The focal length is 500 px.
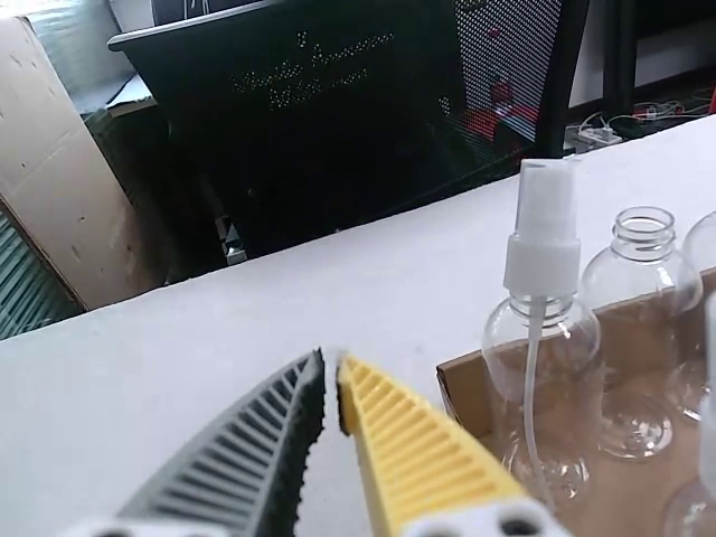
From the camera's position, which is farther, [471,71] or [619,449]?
[471,71]

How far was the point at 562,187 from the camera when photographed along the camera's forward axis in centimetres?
15.8

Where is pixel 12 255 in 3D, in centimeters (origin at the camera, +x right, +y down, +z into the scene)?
(-65.0, -2.6, 94.9)

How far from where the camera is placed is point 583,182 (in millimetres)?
441

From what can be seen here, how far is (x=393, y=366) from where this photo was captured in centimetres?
31.7

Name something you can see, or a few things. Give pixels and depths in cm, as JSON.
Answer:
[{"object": "capped bottle", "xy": [537, 337], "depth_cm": 17.5}, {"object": "open bottle", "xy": [640, 324], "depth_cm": 19.1}]

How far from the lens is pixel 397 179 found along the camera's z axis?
676 mm

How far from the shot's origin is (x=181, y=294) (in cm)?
45.4

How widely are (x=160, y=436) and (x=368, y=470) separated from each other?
0.852ft

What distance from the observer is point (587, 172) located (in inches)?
17.80

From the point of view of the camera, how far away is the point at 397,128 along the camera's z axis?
2.053 ft

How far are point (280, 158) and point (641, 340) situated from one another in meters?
0.501

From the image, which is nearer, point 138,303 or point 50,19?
point 138,303

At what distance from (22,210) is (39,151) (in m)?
0.182

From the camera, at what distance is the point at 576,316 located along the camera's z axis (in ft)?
0.580

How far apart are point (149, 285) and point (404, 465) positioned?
140.2 centimetres

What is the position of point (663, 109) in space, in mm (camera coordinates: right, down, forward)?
(1240, -654, 2064)
